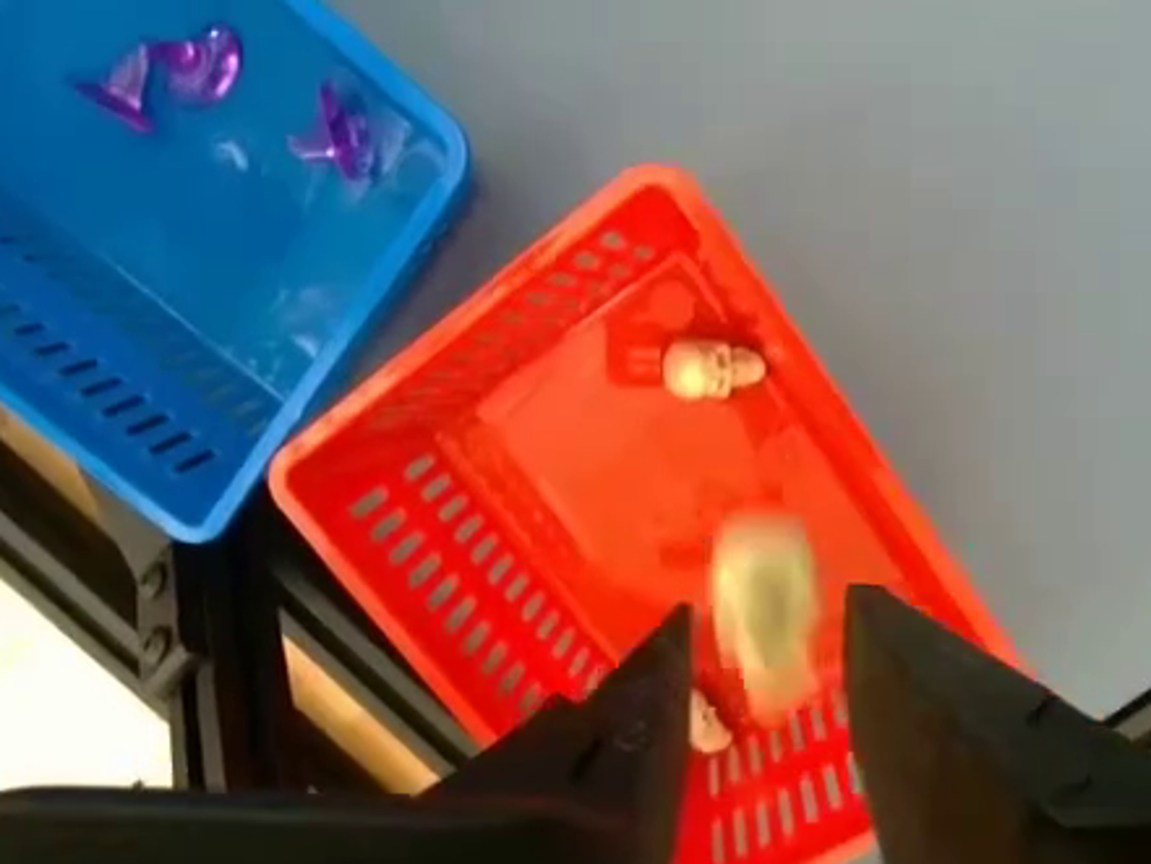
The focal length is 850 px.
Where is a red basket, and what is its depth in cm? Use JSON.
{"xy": [512, 492], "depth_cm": 24.2}
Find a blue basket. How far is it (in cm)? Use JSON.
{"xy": [147, 277], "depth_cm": 23.2}
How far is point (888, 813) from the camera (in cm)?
8.5
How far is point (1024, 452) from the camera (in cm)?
22.6
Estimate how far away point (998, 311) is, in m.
0.216
